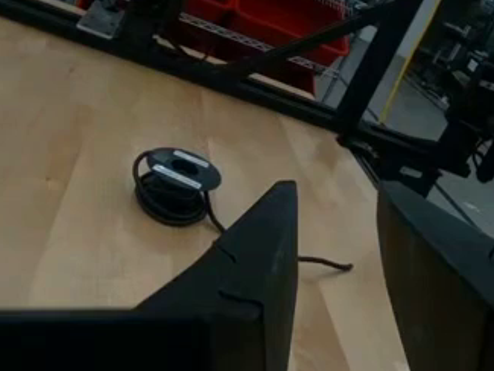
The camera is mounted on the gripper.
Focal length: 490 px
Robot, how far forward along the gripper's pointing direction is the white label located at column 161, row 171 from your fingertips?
Around 25.5 centimetres to go.
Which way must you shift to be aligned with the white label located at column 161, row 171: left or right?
Left!
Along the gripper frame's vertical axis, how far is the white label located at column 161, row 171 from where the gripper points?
Move 11.9 centimetres down.
